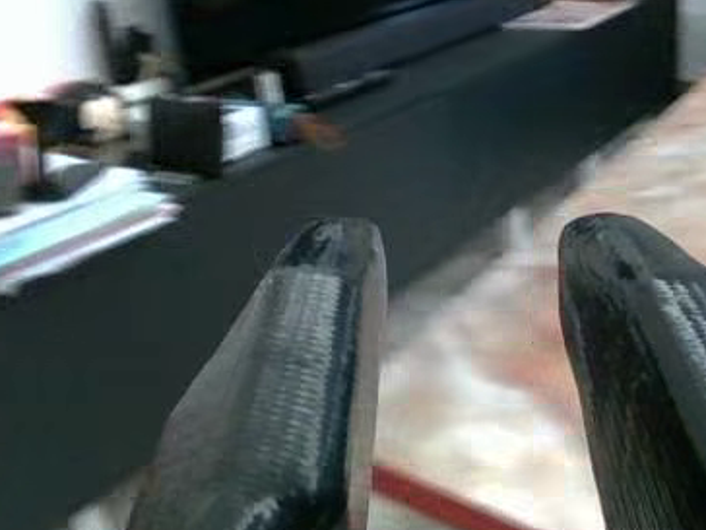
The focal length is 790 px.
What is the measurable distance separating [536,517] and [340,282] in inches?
8.04

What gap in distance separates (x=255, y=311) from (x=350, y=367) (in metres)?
0.01

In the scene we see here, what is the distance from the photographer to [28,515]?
3.215 feet

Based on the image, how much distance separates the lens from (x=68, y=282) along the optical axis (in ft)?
3.05

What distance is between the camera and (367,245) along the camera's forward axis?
0.09 meters

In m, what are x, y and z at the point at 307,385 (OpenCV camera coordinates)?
(-0.003, 0.009, 0.064)

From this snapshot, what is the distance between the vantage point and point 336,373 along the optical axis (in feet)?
0.21

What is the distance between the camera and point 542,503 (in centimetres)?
25.9

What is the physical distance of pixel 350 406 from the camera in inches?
2.50

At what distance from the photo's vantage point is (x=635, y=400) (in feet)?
0.23

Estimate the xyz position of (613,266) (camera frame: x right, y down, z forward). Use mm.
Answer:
(26, 0, 78)

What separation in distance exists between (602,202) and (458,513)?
0.24m

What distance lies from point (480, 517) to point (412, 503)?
0.092 ft

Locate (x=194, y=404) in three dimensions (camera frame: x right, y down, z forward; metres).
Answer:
(-0.013, 0.011, 0.067)

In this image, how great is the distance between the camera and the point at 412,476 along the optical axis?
282 millimetres

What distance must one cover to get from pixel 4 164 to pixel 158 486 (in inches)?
36.52

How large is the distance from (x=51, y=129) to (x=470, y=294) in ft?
2.27

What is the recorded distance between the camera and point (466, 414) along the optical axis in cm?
30.6
